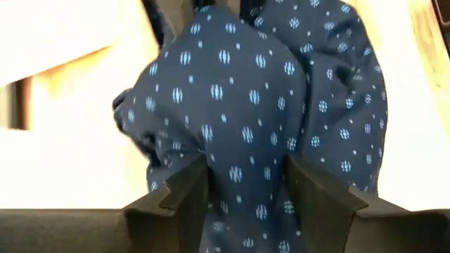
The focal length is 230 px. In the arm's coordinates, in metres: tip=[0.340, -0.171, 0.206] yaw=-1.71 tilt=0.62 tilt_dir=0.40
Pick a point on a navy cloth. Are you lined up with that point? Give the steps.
Navy cloth: pixel (245, 190)
Going straight down, the gripper lands at: (248, 168)
Error right in the picture ≈ 0.001 m
Error up in the picture ≈ -0.009 m
Picture right, in the arm's axes = (cos(yaw), sin(yaw)) = (cos(-1.71), sin(-1.71)) = (-0.139, -0.990)
Picture up, in the arm's axes = (-sin(yaw), cos(yaw)) = (0.990, -0.139)
Move = error right · picture right + error up · picture up = 0.001 · (-0.139, -0.990) + (-0.009) · (0.990, -0.139) = (-0.009, 0.000) m
New position = tip + move = (0.340, -0.171) + (-0.009, 0.000) = (0.331, -0.171) m
Distance to move = √((-0.009)² + 0.000²) = 0.009 m
Lined up (within 0.02 m)? 0.009 < 0.02, so yes
